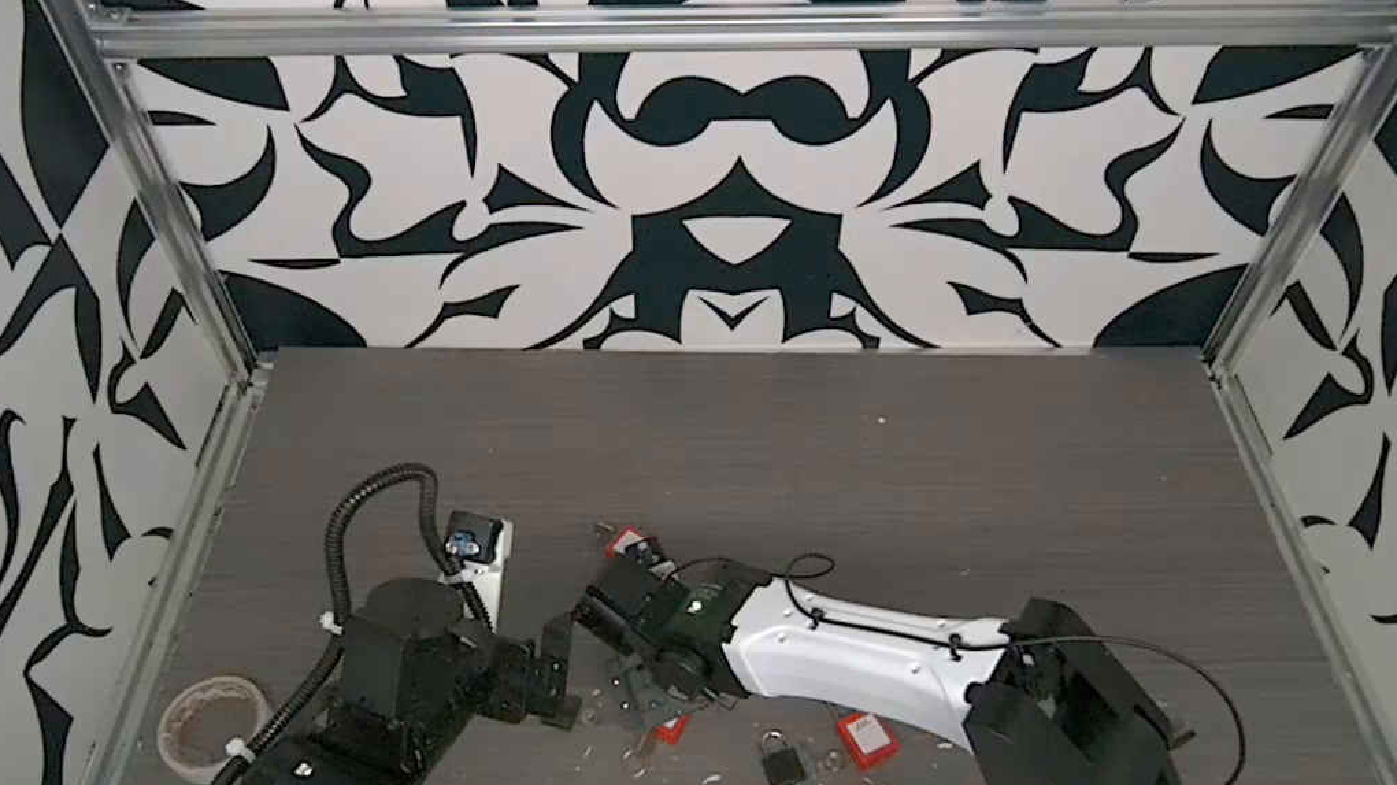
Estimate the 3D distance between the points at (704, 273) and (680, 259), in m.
0.034
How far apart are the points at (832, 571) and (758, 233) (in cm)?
50.4
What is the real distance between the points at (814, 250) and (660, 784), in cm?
61.4
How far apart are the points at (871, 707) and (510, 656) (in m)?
0.251
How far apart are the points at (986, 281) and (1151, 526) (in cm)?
33.6
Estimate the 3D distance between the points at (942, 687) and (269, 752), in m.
0.379
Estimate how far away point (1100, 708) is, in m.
0.570
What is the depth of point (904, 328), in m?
1.274
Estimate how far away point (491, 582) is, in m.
0.710
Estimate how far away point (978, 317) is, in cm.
125.6
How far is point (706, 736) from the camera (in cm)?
93.2
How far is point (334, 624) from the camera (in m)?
0.590
